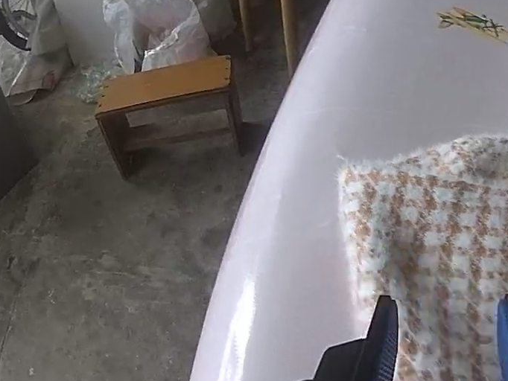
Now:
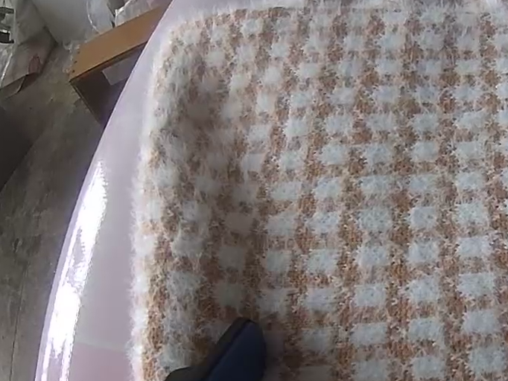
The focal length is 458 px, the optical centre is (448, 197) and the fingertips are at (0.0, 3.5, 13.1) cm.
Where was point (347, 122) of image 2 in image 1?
out of view
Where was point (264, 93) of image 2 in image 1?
[458, 254]
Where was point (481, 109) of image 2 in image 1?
out of view
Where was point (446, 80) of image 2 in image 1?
out of view
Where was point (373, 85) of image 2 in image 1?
out of view
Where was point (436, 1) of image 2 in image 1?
out of view
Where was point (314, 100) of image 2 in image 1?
[499, 267]
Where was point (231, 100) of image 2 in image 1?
[427, 253]
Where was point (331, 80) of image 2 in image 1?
out of view
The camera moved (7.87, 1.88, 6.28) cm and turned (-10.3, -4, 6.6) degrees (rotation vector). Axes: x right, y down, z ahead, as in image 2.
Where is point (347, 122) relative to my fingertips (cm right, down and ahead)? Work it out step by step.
Same point in image 1: out of view, so can't triangulate
Depth by eye: about 13.5 cm
Right of the camera: about -3.1 cm
Down from the camera: about -2.3 cm
Offset = (right, down, depth) - fingertips = (-3.1, -2.3, 13.5) - (0.0, 3.5, 13.1) = (-3.1, -5.8, 0.4) cm
Between the fingers? no
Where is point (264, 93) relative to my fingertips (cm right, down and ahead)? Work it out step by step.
Same point in image 1: (458, 254)
Lens distortion: significant, but it mostly cancels in the depth
Without the rotation = (458, 254) rotated by (10.3, 4, -6.6) degrees = (492, 168)
Disparity in x = 492 - 264 = 228 px
Pixels from centre = 492 - 448 = 44 px
Depth = (focal length * move right - pixels from centre * move ahead) / disparity = (458 * 7.87 - 44 * 6.28) / 228 = (3604.46 - 276.32) / 228 = 3328.14 / 228 = 14.6 cm
Right of the camera: about -6.4 cm
Down from the camera: about -3.6 cm
Offset = (right, down, depth) - fingertips = (-6.4, -3.6, 14.6) - (0.0, 3.5, 13.1) = (-6.4, -7.1, 1.5) cm
Between the fingers? no
